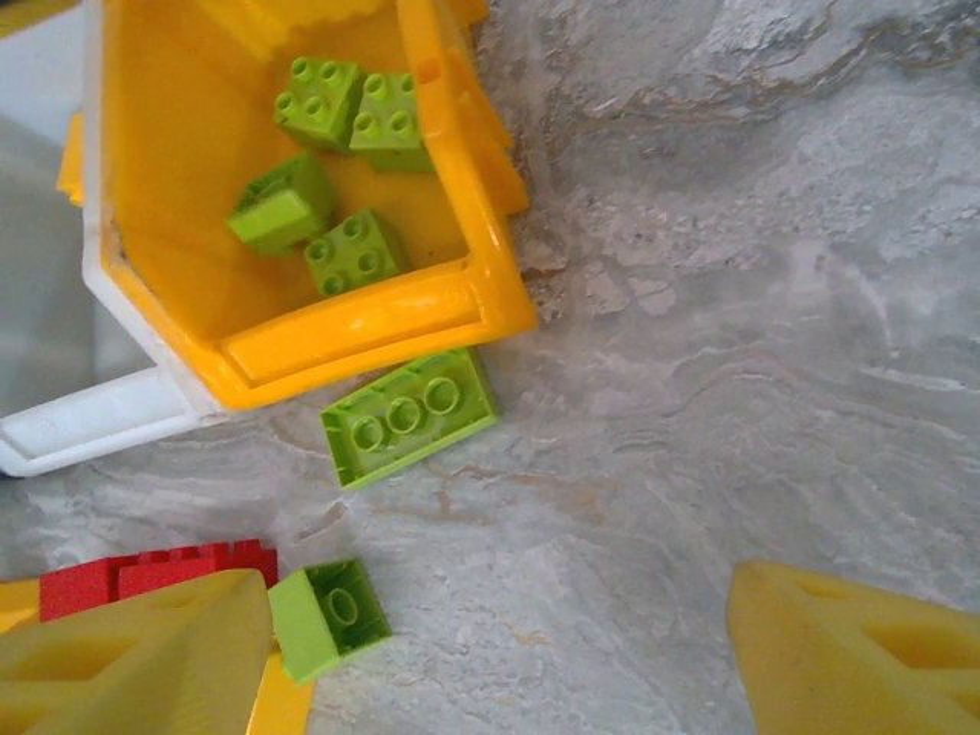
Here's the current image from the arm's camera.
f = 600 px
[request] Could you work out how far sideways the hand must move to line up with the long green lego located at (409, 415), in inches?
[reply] 1.2 in to the left
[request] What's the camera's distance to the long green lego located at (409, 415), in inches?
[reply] 8.5 in
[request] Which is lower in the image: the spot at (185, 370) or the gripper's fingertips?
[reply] the gripper's fingertips
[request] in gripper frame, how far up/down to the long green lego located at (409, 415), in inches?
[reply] 1.4 in down
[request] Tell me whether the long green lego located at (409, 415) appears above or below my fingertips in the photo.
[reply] above
